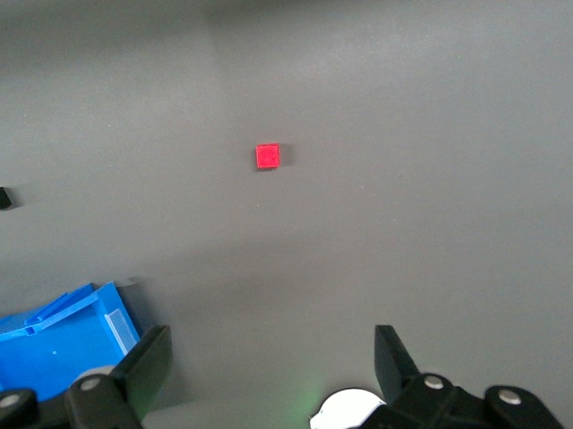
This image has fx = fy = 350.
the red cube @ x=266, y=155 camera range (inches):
22.8
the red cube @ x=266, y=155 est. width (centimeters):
4.2
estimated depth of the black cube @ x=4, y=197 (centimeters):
63.5
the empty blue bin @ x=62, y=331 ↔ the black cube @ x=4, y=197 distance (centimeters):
28.7
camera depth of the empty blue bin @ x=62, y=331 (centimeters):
70.3
